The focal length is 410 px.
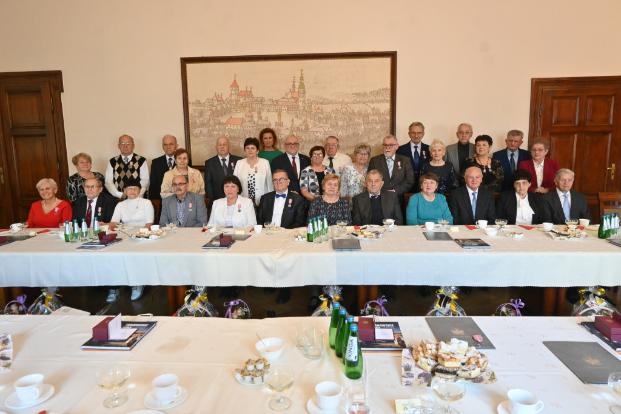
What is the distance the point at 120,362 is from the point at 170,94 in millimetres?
5199

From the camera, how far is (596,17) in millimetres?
5504

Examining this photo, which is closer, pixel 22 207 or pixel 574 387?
pixel 574 387

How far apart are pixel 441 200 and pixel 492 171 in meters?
1.19

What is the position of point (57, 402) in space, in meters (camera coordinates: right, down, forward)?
(-0.83, 0.64, 1.34)

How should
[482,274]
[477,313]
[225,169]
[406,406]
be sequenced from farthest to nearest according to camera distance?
[225,169]
[477,313]
[482,274]
[406,406]

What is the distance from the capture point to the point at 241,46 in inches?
232

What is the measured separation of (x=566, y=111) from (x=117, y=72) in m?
6.52

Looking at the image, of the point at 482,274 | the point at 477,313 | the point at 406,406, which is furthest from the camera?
the point at 477,313

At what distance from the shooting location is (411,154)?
5.30m

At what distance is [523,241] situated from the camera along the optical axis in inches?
126

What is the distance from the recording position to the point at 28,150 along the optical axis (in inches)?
249

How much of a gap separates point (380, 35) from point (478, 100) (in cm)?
165

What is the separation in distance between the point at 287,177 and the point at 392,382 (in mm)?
2971

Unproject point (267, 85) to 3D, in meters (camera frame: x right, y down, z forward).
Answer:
(-0.62, -1.77, 5.92)

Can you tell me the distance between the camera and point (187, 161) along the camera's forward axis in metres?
4.93

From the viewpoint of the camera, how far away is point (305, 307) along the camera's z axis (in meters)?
3.79

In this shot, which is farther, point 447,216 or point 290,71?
point 290,71

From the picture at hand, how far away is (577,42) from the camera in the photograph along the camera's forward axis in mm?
5566

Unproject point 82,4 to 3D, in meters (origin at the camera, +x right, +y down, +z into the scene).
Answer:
(-3.35, -2.97, 5.98)

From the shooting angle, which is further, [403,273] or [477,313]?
[477,313]

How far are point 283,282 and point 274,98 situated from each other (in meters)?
3.64

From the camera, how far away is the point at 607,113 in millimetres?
5711
